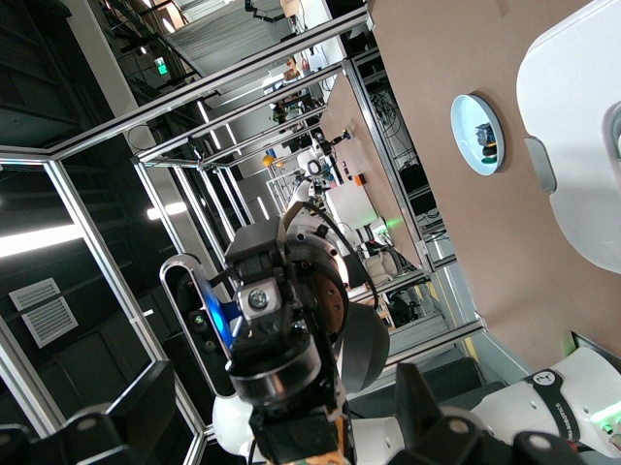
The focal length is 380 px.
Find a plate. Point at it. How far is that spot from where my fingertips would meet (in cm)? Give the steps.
Where the fingertips would meet: pixel (288, 370), depth ≈ 16.4 cm
Plate: pixel (471, 111), depth ≈ 79.3 cm
Ahead = object depth - fingertip depth = 79.3 - 16.4 = 62.9 cm
Right of the fingertips ≈ 34.7 cm
Down from the fingertips ≈ -32.0 cm
Distance = sqrt(ahead^2 + right^2 + down^2) = sqrt(62.9^2 + 34.7^2 + (-32.0)^2) = 78.6 cm
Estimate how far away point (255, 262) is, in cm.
20.2
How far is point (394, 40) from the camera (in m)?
1.085
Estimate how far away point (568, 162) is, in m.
0.356
